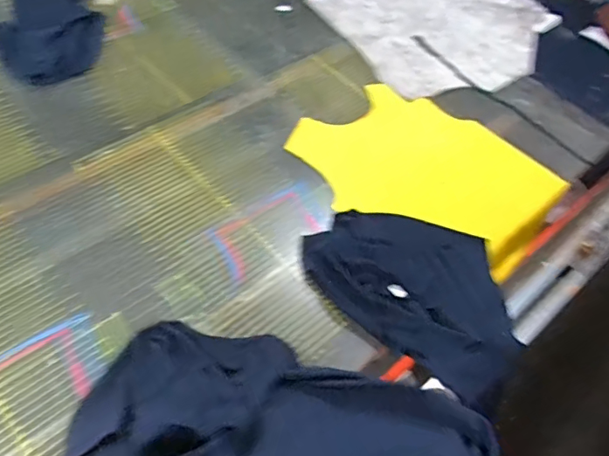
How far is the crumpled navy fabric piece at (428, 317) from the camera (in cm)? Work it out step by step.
Opposite edges: (306, 236), (508, 380)
Actual size ≈ 35.5 cm
Size in pixels = √((508 − 306)² + (380 − 236)²) = 248 px
Focal length ≈ 520 px
Depth = focal length × actual size ÷ size in pixels = 520 × 35.5 ÷ 248 = 74.4 cm
